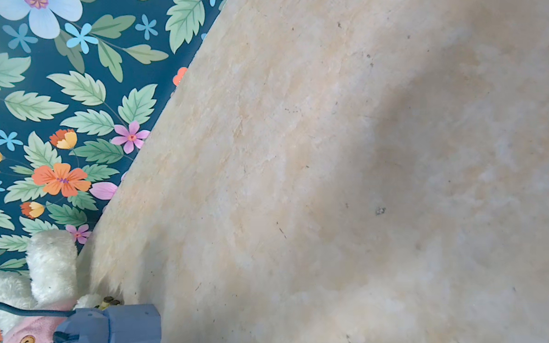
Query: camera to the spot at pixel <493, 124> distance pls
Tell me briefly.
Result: 181 mm, roughly.
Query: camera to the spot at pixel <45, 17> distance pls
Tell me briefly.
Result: 378 mm, roughly.
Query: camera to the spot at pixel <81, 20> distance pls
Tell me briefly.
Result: 395 mm, roughly.
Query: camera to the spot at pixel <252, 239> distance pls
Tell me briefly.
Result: 283 mm, roughly.
